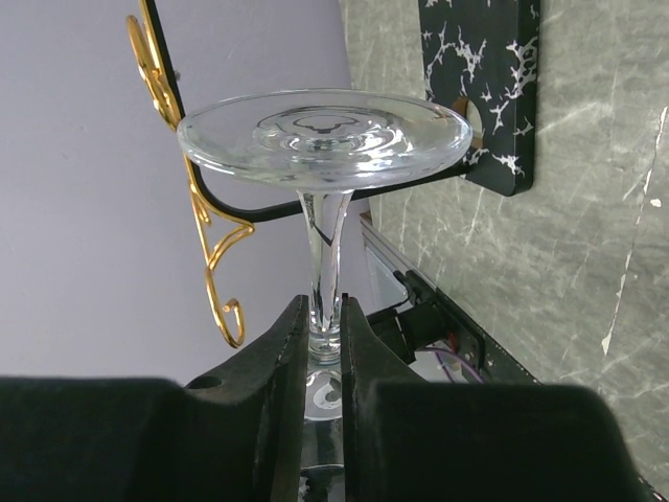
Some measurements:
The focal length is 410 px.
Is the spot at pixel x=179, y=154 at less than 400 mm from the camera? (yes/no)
no
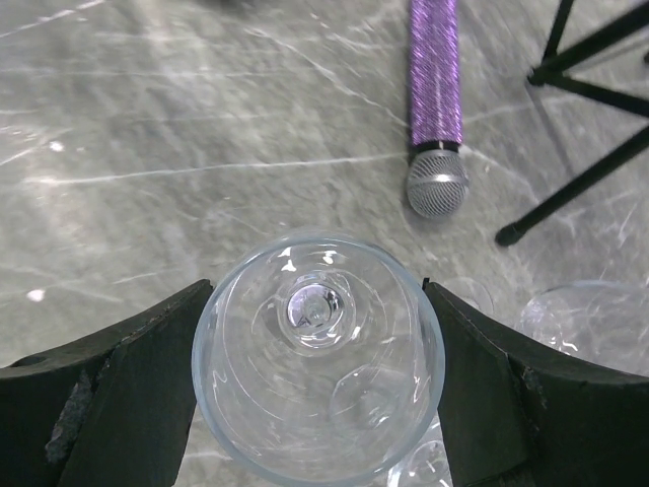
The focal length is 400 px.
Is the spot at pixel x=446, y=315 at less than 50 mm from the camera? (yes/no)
no
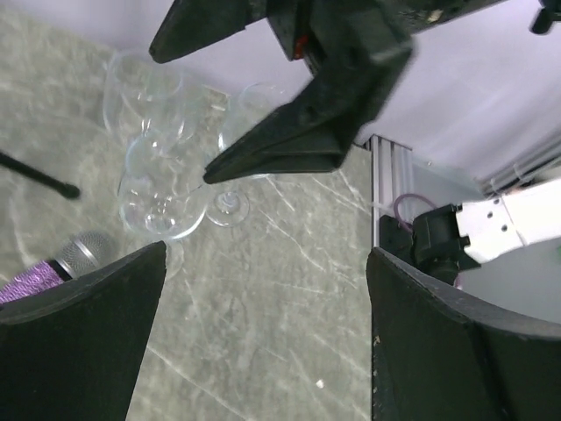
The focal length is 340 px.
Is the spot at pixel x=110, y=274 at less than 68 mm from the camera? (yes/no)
no
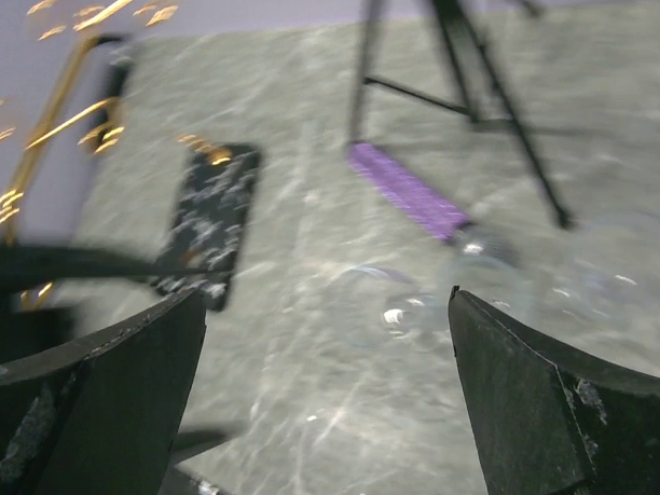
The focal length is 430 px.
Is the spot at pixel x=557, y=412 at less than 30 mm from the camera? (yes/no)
no
